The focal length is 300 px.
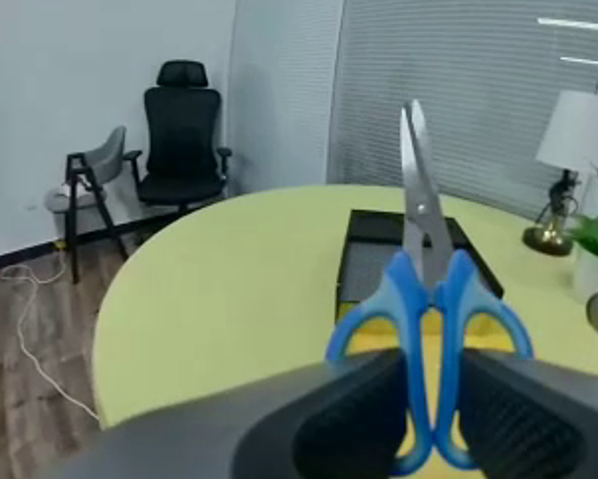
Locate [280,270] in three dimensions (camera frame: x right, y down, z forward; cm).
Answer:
(-3.2, 5.1, 51.9)

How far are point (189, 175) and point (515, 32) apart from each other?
6.799ft

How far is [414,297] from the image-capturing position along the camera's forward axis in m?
0.11

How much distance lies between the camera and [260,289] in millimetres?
470

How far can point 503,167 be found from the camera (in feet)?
2.56

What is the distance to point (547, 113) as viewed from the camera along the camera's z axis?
2.027 feet

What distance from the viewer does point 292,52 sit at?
1.48 meters

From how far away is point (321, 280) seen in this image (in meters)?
0.49

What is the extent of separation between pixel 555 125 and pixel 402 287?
0.65m

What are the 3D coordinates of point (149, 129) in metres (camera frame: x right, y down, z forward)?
(-1.044, -0.694, 2.016)

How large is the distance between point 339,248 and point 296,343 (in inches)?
9.93

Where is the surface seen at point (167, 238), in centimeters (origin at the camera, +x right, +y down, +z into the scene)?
(-26.1, 0.1, 62.2)

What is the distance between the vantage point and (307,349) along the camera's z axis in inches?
14.15

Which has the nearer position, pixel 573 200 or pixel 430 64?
pixel 573 200

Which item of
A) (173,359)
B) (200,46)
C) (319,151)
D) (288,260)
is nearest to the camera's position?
(173,359)

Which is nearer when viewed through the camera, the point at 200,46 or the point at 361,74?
the point at 361,74

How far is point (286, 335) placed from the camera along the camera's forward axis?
0.38 metres

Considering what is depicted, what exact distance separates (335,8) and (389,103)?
572mm

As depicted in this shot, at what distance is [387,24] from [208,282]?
44.84 inches

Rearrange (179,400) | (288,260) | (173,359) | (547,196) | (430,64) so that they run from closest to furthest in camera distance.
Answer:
(179,400), (173,359), (288,260), (547,196), (430,64)

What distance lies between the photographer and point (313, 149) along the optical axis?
151.0 centimetres

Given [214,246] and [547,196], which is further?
[547,196]

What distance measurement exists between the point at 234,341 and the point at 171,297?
0.14 m
